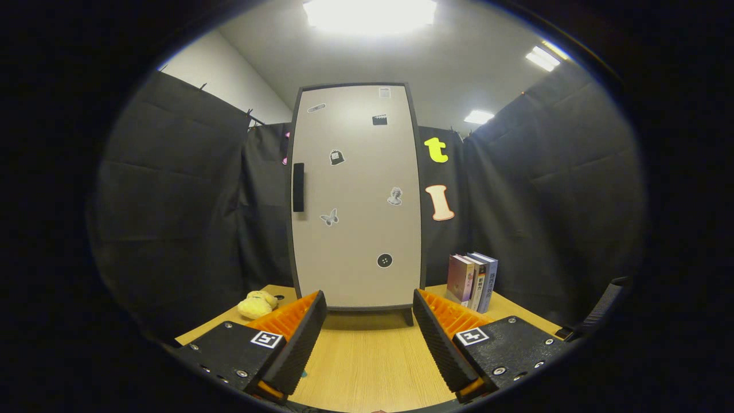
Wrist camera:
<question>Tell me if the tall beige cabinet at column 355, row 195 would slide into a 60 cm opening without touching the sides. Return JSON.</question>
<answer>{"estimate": true}</answer>
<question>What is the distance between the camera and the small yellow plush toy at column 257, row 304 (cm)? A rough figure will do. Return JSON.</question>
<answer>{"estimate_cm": 46}</answer>
